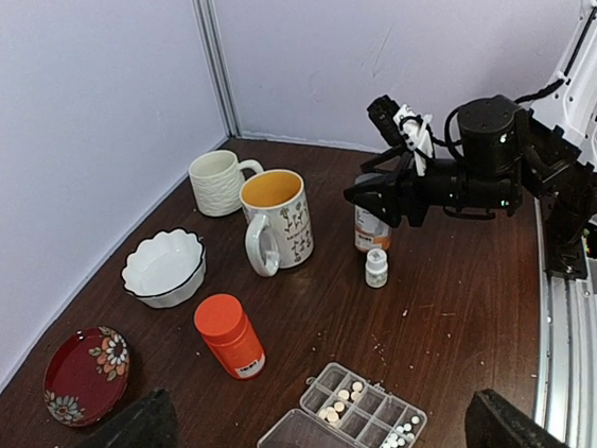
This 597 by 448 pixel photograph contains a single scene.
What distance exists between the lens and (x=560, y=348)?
342mm

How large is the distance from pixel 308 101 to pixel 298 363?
590 mm

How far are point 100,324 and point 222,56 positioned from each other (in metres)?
0.652

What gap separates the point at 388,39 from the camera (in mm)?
616

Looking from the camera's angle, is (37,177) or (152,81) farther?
(152,81)

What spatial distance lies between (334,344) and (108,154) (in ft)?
1.710

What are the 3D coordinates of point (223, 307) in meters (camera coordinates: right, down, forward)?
(-0.077, 0.084, 0.351)

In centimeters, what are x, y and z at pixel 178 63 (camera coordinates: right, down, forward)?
(-26.8, -35.4, 70.8)

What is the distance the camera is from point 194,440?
344 millimetres

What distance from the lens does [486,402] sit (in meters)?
0.080

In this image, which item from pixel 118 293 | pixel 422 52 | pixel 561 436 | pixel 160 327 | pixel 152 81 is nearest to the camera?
pixel 561 436

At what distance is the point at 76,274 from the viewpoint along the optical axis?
569mm

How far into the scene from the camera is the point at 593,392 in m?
0.286

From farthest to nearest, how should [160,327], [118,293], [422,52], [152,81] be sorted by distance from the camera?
[152,81]
[422,52]
[118,293]
[160,327]

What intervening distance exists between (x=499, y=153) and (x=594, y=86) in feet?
0.511

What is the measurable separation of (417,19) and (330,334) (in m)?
0.565

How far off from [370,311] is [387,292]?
0.126 feet

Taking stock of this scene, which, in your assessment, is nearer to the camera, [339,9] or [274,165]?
[339,9]

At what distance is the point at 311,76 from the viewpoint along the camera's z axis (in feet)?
2.439

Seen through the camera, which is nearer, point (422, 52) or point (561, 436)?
point (561, 436)

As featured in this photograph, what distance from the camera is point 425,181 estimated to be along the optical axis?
37.6 cm

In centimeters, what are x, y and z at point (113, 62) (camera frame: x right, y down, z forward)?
(-34.8, -30.2, 56.4)

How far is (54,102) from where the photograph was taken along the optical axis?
1.564 ft
